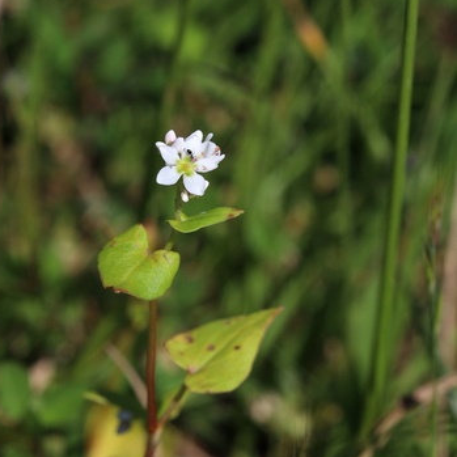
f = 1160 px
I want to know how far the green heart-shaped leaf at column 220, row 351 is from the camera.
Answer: 206 millimeters
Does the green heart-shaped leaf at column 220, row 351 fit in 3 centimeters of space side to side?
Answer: Yes
